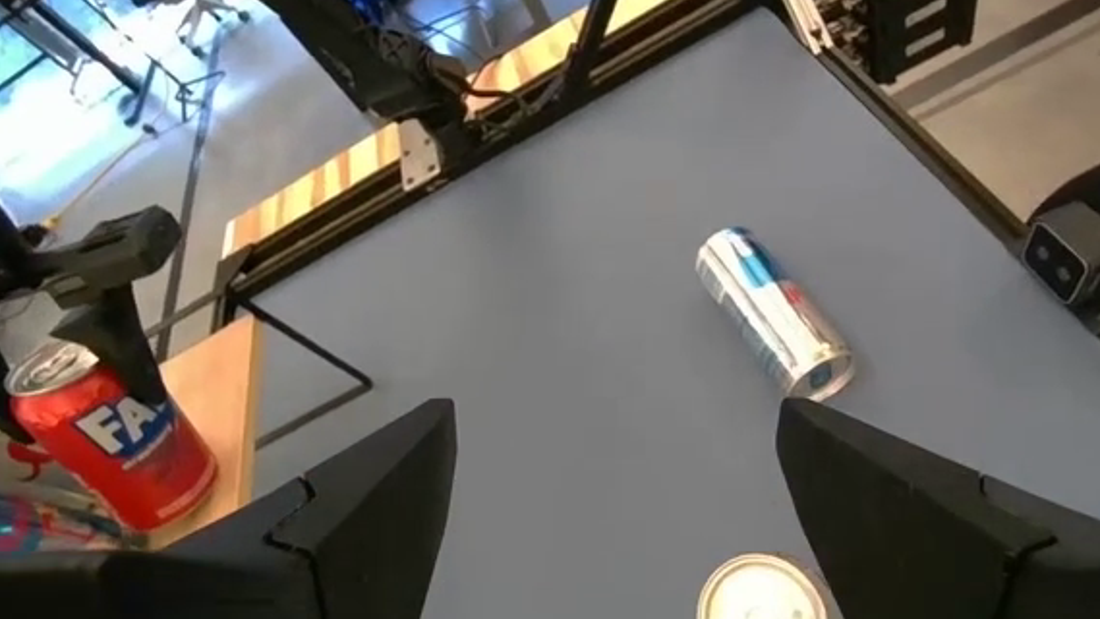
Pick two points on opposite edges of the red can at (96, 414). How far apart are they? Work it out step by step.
True size ≈ 13.0 cm
Edges: (31, 354), (194, 503)
Apparent size = √((194 - 31)² + (503 - 354)²) = 221 px
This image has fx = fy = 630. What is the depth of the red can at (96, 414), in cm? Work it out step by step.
Depth = focal length × true size / apparent size = 630 × 13.0 / 221 = 37.1 cm
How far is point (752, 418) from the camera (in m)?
0.44
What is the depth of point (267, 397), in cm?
70.2
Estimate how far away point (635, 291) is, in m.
0.55
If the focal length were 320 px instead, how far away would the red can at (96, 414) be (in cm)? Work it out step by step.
Depth = focal length × true size / apparent size = 320 × 13.0 / 221 = 18.8 cm
